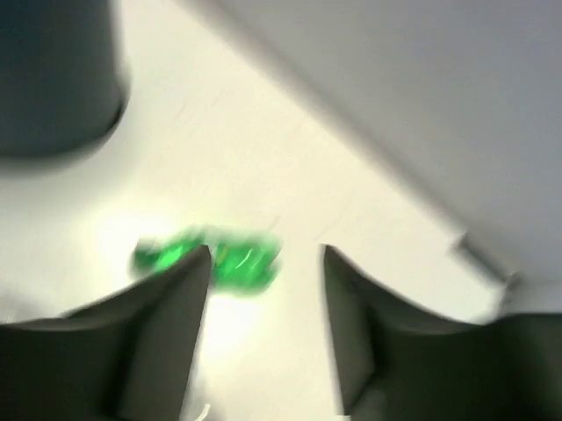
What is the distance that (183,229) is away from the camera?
43.2cm

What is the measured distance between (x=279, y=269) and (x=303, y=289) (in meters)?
0.042

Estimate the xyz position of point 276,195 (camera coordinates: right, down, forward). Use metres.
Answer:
(-0.007, -0.029, 0.493)

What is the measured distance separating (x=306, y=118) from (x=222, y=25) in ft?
0.664

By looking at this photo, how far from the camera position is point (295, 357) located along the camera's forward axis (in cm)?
43.2

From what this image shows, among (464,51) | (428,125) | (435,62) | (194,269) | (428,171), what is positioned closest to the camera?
(194,269)

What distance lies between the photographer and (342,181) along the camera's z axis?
54.4cm

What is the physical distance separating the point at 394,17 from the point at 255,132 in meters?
0.234

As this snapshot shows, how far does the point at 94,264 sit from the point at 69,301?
0.147ft

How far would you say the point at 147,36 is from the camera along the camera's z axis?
49.8 cm

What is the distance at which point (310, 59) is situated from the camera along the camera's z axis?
0.518 m

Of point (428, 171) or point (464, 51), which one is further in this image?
point (428, 171)

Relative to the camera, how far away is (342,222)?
520 millimetres

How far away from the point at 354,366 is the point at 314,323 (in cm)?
37.7

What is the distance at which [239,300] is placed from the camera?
0.429 meters

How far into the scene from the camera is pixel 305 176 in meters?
0.521

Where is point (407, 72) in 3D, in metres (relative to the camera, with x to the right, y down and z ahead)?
(0.167, -0.190, 0.452)

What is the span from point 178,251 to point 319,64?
34.7 centimetres

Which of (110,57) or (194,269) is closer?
(194,269)

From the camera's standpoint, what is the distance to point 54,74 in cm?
29.3

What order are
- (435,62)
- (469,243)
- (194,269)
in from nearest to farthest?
1. (194,269)
2. (435,62)
3. (469,243)

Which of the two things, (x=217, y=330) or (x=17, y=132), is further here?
(x=217, y=330)

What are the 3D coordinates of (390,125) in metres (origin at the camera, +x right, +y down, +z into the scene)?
(0.169, -0.139, 0.531)
